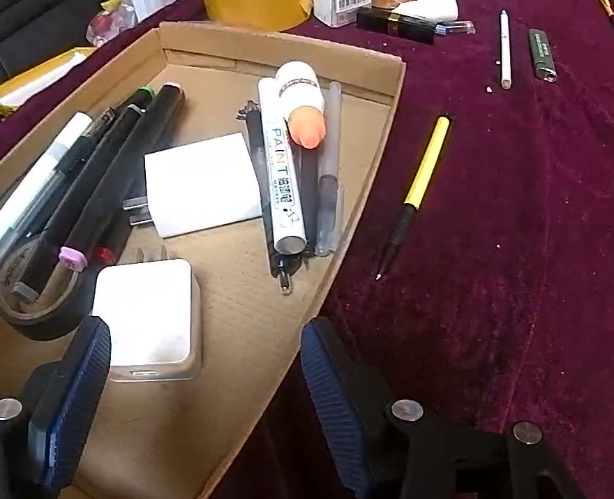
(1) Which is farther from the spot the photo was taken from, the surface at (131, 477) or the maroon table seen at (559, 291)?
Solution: the maroon table seen at (559, 291)
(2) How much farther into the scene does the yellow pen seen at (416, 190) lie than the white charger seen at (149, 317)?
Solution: 7.1 cm
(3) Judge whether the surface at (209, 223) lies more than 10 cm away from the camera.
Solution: yep
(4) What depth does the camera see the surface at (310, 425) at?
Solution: 17.4 cm
